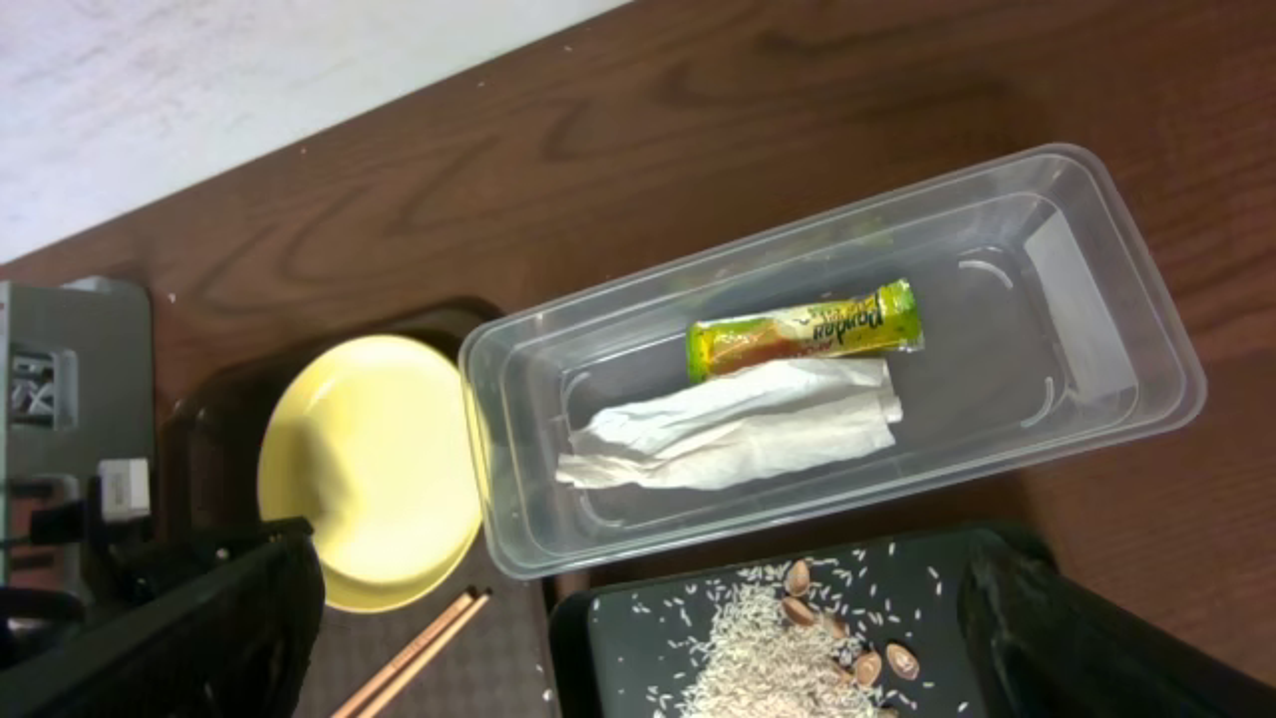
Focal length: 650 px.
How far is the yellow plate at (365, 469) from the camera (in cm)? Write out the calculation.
Actual span ≈ 18.6 cm
Edges: (344, 343), (385, 609)
Span in pixels = √((385 - 344)² + (609 - 343)²) = 269 px
Depth = focal length · actual span / span in pixels = 650 · 18.6 / 269 = 44.9 cm
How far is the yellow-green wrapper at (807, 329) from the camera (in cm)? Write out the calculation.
Actual span ≈ 12.8 cm
Edges: (689, 347), (916, 313)
Span in pixels = √((916 - 689)² + (347 - 313)²) = 230 px
Depth = focal length · actual span / span in pixels = 650 · 12.8 / 230 = 36.2 cm
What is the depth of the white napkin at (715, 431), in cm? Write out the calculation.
Actual span ≈ 19.4 cm
Edges: (559, 468), (891, 391)
Span in pixels = √((891 - 559)² + (468 - 391)²) = 341 px
Depth = focal length · actual span / span in pixels = 650 · 19.4 / 341 = 37.0 cm
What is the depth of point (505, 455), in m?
0.367
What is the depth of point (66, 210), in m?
0.558
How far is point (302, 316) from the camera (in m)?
0.504
